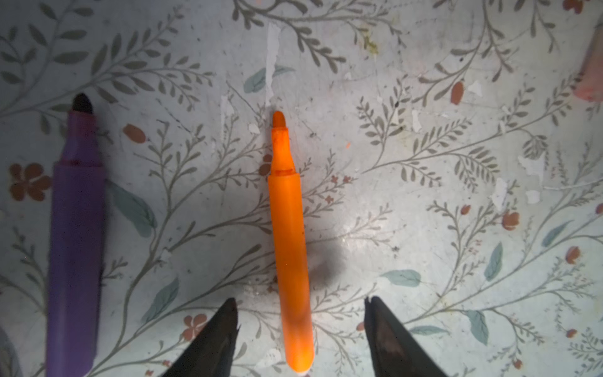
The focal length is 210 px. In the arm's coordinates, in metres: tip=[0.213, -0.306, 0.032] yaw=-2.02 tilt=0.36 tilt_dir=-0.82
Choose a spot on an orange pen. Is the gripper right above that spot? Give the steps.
Orange pen: at (287, 232)
Going straight down, the gripper lands at: (297, 298)
Gap right in the image ≈ -0.004 m
Gap up in the image ≈ 0.031 m
Image right, in the arm's axes = (cos(yaw), sin(yaw)) = (cos(-2.02), sin(-2.02)) = (-0.434, -0.901)
Image up, in the arm's axes = (-sin(yaw), cos(yaw)) = (0.901, -0.434)
Move = gap right * image right + gap up * image up = -0.004 * (-0.434, -0.901) + 0.031 * (0.901, -0.434) = (0.030, -0.010) m
Goal = tip + move = (0.213, -0.306) + (0.030, -0.010) = (0.243, -0.316) m
Distance to move = sqrt(0.030^2 + (-0.010)^2) = 0.032 m
Lined up (within 0.02 m)? 0.032 >= 0.02, so no
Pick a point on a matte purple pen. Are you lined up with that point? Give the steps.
Matte purple pen: at (78, 178)
Going straight down, the gripper lands at: (297, 298)
Gap right in the image ≈ -0.087 m
Gap up in the image ≈ 0.056 m
Image right, in the arm's axes = (cos(yaw), sin(yaw)) = (cos(-2.02), sin(-2.02)) = (-0.434, -0.901)
Image up, in the arm's axes = (-sin(yaw), cos(yaw)) = (0.901, -0.434)
Move = gap right * image right + gap up * image up = -0.087 * (-0.434, -0.901) + 0.056 * (0.901, -0.434) = (0.088, 0.054) m
Goal = tip + move = (0.213, -0.306) + (0.088, 0.054) = (0.301, -0.252) m
Distance to move = sqrt(0.088^2 + 0.054^2) = 0.103 m
Lined up (within 0.02 m)? 0.103 >= 0.02, so no
